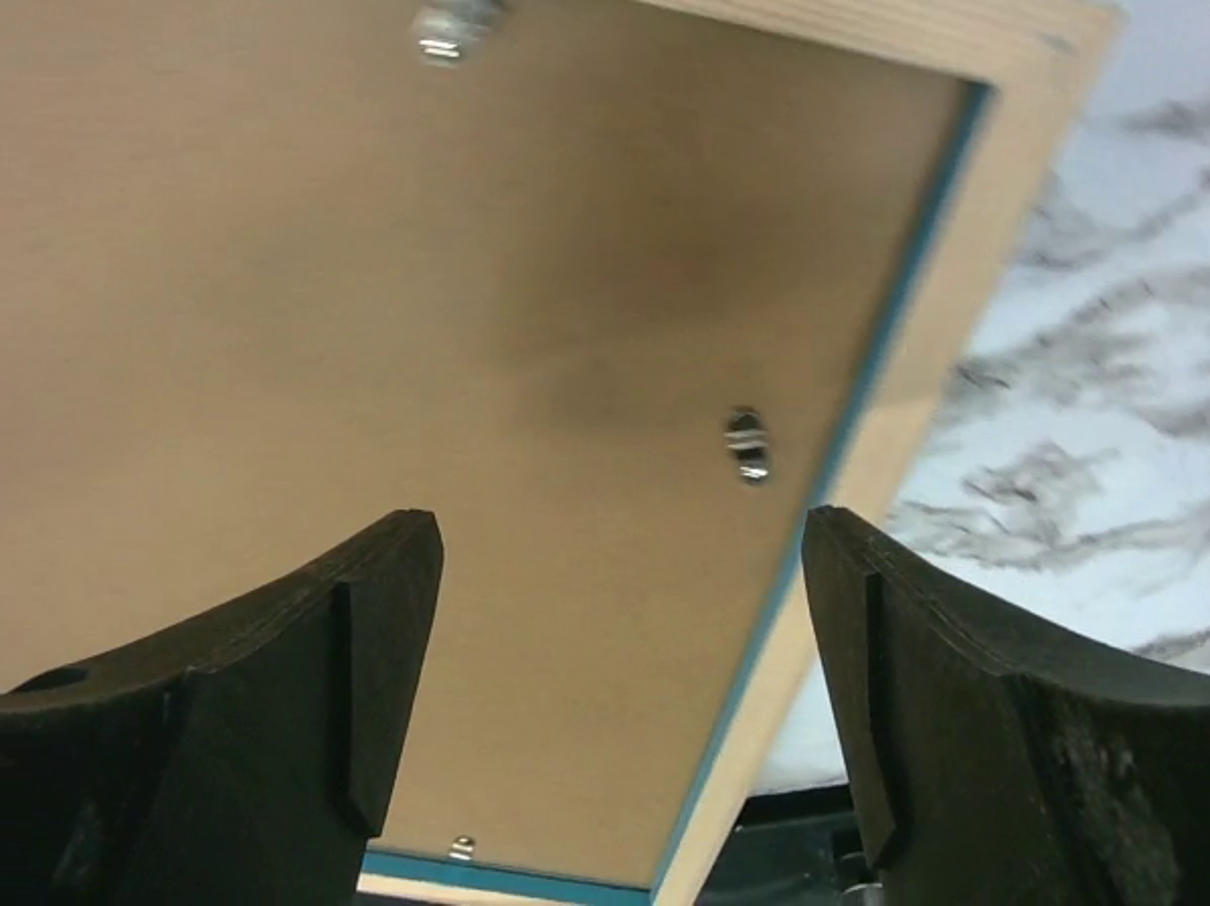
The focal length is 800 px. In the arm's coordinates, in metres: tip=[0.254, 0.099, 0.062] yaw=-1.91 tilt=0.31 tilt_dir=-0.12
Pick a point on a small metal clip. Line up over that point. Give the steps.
Small metal clip: at (749, 439)
Spot straight below the gripper: (641, 394)
Offset right in the image ≈ 0.026 m
Offset up in the image ≈ -0.010 m
Image right, in the arm's axes = (cos(yaw), sin(yaw)) = (cos(-1.91), sin(-1.91)) = (-0.333, -0.943)
Image up, in the arm's axes = (-sin(yaw), cos(yaw)) = (0.943, -0.333)
Move = offset right × image right + offset up × image up = 0.026 × (-0.333, -0.943) + (-0.010) × (0.943, -0.333) = (-0.018, -0.021) m
Target = tip + move = (0.254, 0.099) + (-0.018, -0.021) = (0.236, 0.078) m
Length of the move = √((-0.018)² + (-0.021)²) = 0.028 m
Already lined up (within 0.02 m)? 0.028 ≥ 0.02, so no
